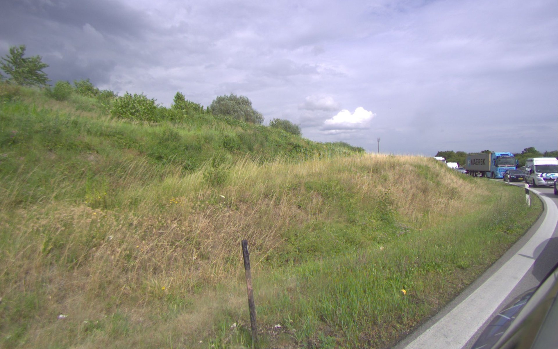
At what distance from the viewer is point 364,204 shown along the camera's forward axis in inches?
377

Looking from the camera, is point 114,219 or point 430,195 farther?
point 430,195

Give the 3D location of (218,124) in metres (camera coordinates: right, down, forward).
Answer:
(-4.28, -3.38, 21.99)

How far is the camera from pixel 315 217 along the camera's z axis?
304 inches

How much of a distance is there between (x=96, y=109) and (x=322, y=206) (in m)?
14.8

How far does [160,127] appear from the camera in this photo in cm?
1480

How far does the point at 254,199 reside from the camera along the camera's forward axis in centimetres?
705

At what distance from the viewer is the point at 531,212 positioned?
1079 centimetres

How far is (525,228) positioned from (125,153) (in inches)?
502

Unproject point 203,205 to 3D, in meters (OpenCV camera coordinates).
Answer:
(-1.50, 0.68, 6.00)

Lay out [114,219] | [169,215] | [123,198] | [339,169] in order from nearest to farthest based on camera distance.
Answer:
1. [114,219]
2. [169,215]
3. [123,198]
4. [339,169]

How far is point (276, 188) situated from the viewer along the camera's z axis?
7.91 m

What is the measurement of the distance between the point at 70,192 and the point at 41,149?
2.89 m

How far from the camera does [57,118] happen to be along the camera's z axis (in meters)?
9.94

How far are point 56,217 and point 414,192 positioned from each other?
12987mm

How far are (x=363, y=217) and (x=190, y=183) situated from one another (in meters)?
4.84

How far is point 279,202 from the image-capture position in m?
7.54

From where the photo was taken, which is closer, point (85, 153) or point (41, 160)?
point (41, 160)

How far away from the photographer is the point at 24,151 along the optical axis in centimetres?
850

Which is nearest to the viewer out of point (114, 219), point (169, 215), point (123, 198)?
point (114, 219)

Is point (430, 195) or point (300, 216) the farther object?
point (430, 195)

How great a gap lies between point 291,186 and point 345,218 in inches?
71.9

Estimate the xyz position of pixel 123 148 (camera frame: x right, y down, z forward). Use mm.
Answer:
(-5987, -868, 11424)
